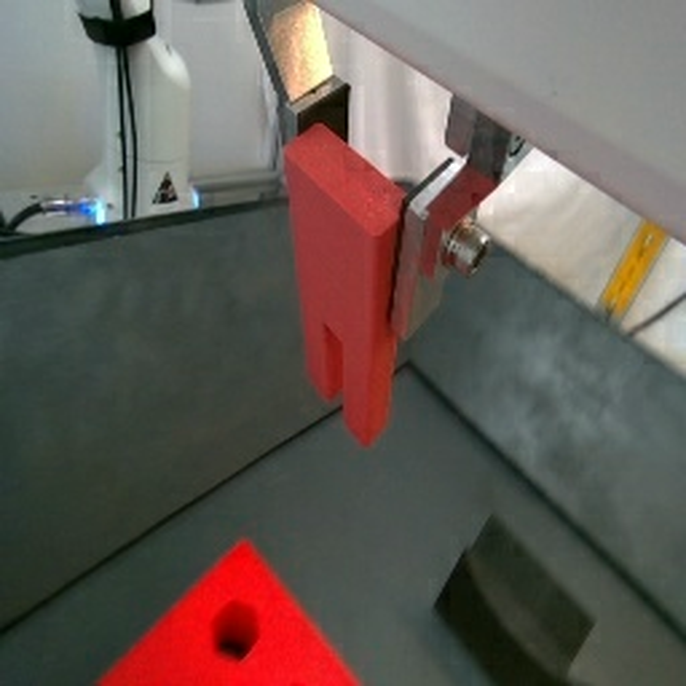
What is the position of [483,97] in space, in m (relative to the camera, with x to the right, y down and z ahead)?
(0.027, -0.034, 0.076)

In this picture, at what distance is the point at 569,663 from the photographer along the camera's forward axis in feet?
1.348

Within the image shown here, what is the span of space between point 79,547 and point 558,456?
55.5 cm

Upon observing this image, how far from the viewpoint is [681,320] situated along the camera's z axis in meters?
0.603

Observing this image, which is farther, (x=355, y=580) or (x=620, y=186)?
(x=355, y=580)

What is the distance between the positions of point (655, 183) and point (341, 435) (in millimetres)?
488

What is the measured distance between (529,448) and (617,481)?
0.106 metres

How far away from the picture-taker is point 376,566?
0.433 metres

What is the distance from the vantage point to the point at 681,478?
50.8 cm

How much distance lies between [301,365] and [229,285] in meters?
0.116

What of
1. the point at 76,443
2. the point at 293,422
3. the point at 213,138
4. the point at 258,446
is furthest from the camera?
the point at 213,138

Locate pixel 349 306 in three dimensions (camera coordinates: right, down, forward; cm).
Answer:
(0.5, -0.9, 13.2)

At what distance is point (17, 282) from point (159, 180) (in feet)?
0.834

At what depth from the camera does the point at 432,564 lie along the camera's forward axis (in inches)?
17.77

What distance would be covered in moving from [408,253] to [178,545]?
365 mm

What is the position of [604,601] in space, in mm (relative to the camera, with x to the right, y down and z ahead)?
(309, 220, 477)

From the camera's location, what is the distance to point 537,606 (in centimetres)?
43.2

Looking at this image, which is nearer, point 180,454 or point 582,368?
point 180,454

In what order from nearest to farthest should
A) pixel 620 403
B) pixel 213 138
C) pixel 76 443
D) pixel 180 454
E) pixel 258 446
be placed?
pixel 76 443
pixel 180 454
pixel 258 446
pixel 620 403
pixel 213 138

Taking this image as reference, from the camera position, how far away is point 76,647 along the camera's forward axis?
0.323 m

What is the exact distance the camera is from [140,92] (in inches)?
19.73

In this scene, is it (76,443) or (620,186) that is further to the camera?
(76,443)

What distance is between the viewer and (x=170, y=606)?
358mm
